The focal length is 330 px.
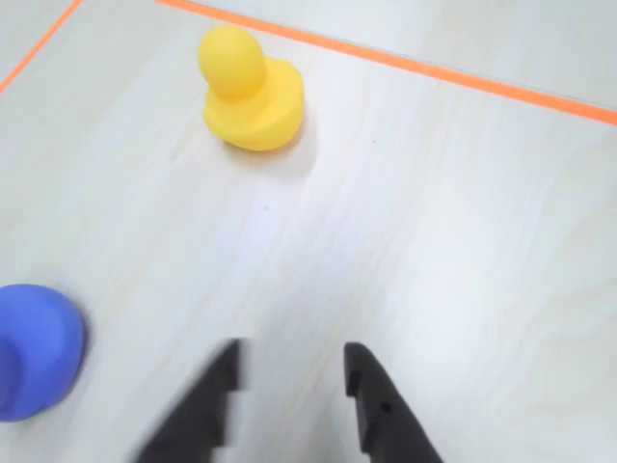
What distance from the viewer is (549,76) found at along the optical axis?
17.6cm

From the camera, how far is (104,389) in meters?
0.154

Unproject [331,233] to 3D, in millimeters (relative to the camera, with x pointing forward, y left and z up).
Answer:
(167, -25, 10)

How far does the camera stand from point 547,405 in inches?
4.70

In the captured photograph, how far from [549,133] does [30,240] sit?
288mm

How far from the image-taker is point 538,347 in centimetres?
12.9

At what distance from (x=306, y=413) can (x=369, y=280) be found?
6.3 centimetres

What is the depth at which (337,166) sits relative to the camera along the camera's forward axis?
18.2cm

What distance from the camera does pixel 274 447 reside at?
132 mm

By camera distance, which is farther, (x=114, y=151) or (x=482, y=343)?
(x=114, y=151)

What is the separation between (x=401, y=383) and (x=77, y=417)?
142 mm

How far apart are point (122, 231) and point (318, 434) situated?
0.475 feet

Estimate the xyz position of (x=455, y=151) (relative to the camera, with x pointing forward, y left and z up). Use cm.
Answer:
(17.2, -8.9, 5.2)

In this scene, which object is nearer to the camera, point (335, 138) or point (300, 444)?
point (300, 444)

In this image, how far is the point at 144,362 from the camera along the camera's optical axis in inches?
6.14

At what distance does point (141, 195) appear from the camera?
0.641 ft

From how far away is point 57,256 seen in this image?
18.9cm

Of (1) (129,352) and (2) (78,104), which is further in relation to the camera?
(2) (78,104)

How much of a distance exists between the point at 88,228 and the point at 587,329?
0.796 feet

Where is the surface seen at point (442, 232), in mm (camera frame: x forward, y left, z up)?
(156, -75, 10)

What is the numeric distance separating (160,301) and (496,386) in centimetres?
15.0
